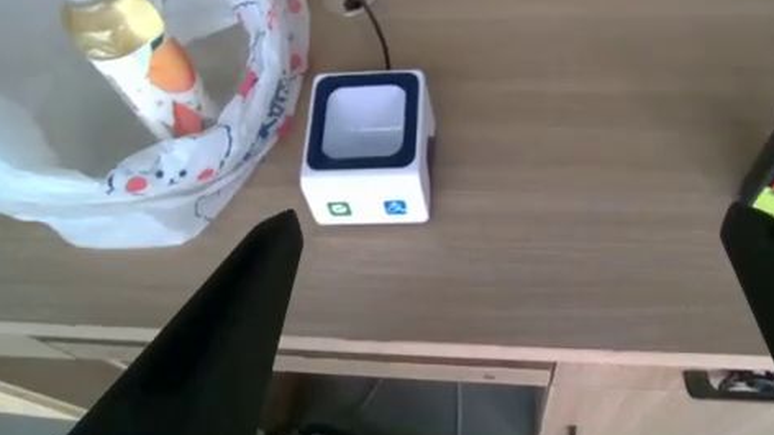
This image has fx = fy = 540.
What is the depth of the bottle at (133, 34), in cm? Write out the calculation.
Real size ≈ 5.9 cm
Edges: (96, 67), (158, 13)
Size in the image = sqrt((158 - 96)^2 + (67 - 13)^2) = 82 px
Depth = focal length * real size / size in the image = 540 * 5.9 / 82 = 38.9 cm
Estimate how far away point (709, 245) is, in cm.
41.7
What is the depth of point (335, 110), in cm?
42.6
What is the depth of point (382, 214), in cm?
42.8
